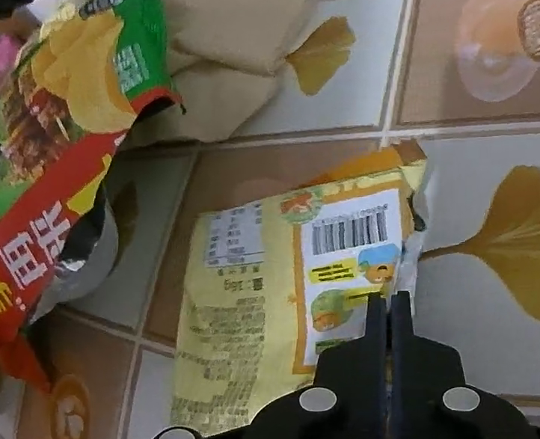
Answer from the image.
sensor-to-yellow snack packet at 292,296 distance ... 154 mm.
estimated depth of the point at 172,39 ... 219 mm.
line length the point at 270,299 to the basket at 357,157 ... Not in frame.
